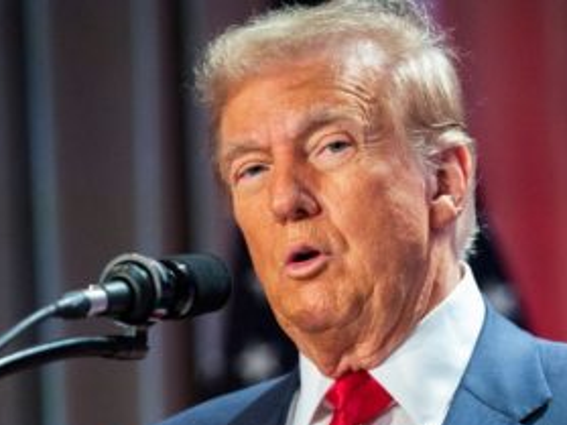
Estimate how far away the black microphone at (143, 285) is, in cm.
422.9
